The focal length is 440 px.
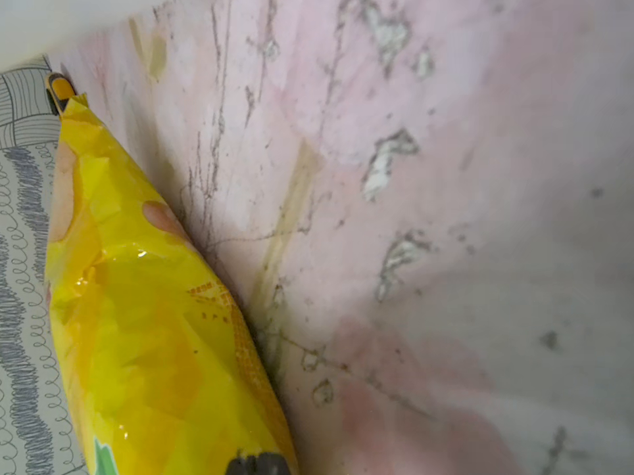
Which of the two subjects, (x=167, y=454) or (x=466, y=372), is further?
(x=167, y=454)

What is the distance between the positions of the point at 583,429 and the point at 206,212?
0.451 feet

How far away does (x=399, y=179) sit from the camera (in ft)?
0.29

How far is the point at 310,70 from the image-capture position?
0.10m

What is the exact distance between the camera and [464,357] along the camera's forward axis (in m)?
0.09

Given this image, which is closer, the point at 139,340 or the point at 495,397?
the point at 495,397

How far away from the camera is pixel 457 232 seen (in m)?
0.08

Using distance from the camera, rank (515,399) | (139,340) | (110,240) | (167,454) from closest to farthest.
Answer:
(515,399) < (167,454) < (139,340) < (110,240)

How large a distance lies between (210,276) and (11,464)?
0.45m

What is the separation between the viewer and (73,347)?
0.14 metres

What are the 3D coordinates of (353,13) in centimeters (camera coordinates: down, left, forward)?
(-4.0, -0.6, 8.5)

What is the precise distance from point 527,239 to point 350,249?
0.04 metres

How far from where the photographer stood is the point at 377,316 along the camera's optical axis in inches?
4.07

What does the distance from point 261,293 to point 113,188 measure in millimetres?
80

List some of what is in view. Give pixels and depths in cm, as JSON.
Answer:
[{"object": "yellow bag", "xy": [145, 333], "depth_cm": 13.2}]

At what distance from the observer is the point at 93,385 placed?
128 mm

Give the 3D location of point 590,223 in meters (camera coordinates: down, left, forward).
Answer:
(-0.002, -0.035, 0.063)

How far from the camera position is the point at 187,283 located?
14.9 centimetres
